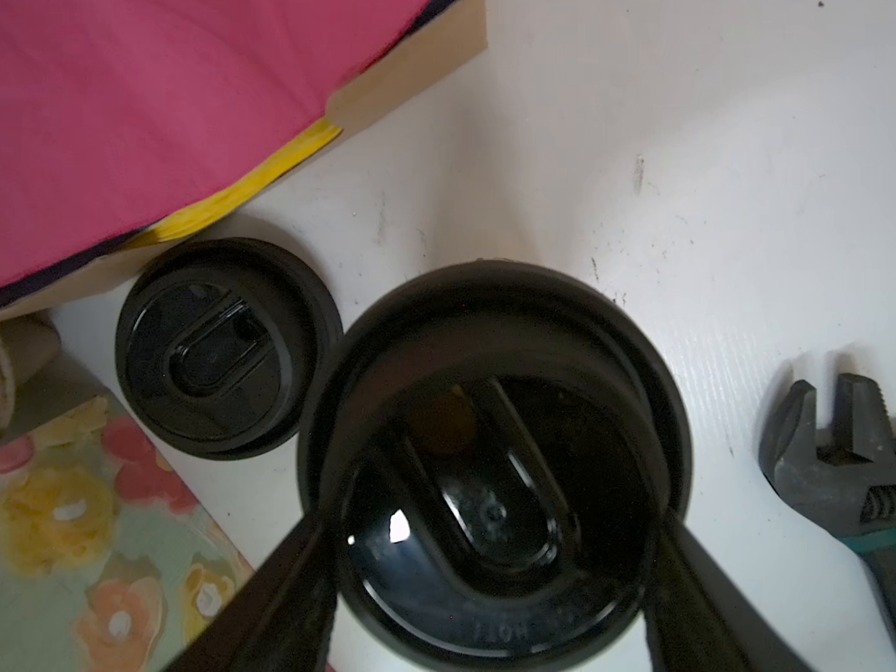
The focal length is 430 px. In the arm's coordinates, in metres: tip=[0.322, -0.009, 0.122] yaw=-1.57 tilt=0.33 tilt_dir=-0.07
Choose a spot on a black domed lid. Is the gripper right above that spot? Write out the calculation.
Black domed lid: at (227, 322)
Going straight down, the gripper lands at: (486, 525)
Gap right in the image ~ -0.104 m
Gap up in the image ~ 0.022 m
Image right, in the arm's axes = (cos(yaw), sin(yaw)) = (cos(-1.57), sin(-1.57)) = (0.001, -1.000)
Image up, in the arm's axes = (-sin(yaw), cos(yaw)) = (1.000, 0.001)
Move = gap right * image right + gap up * image up = -0.104 * (0.001, -1.000) + 0.022 * (1.000, 0.001) = (0.022, 0.104) m
New position = tip + move = (0.322, -0.009) + (0.022, 0.104) = (0.344, 0.095) m
Distance to move = sqrt(0.022**2 + 0.104**2) = 0.106 m
Lined up (within 0.02 m)? 0.106 >= 0.02, so no
